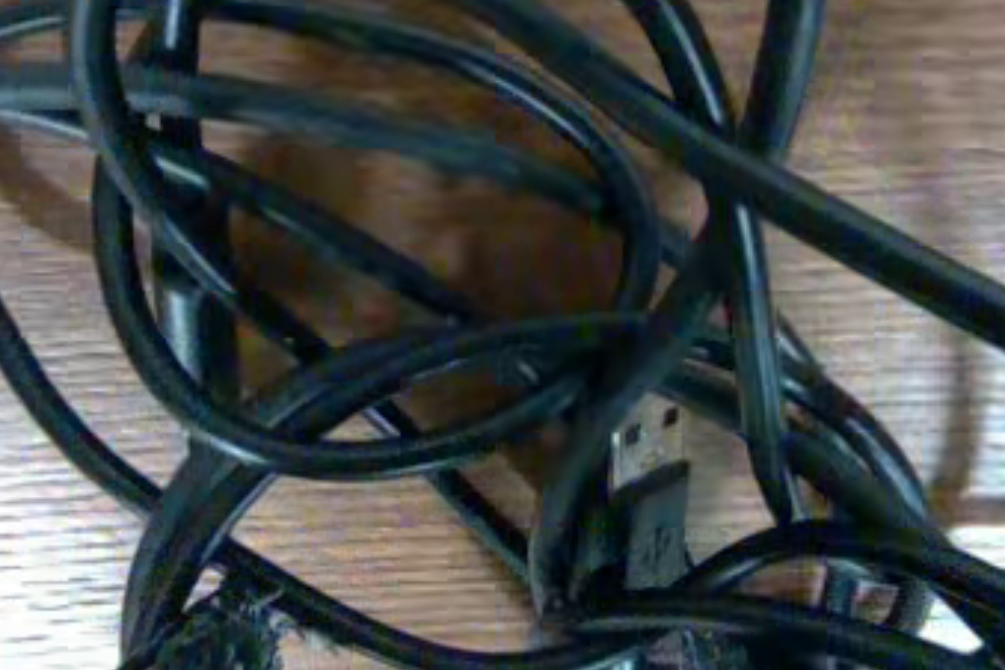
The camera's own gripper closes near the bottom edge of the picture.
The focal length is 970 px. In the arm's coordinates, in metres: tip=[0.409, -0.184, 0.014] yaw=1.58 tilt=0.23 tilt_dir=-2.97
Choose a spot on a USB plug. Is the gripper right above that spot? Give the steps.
USB plug: pixel (647, 455)
Spot straight below the gripper: (496, 539)
Gap right in the image ≈ 0.017 m
Gap up in the image ≈ 0.014 m
Image right, in the arm's axes = (cos(yaw), sin(yaw)) = (cos(1.58), sin(1.58)) = (-0.009, 1.000)
Image up, in the arm's axes = (-sin(yaw), cos(yaw)) = (-1.000, -0.009)
Move = gap right · image right + gap up · image up = 0.017 · (-0.009, 1.000) + 0.014 · (-1.000, -0.009) = (-0.014, 0.017) m
New position = tip + move = (0.409, -0.184) + (-0.014, 0.017) = (0.395, -0.167) m
Length of the move = √((-0.014)² + 0.017²) = 0.022 m
Lined up (within 0.02 m)? 0.022 ≥ 0.02, so no
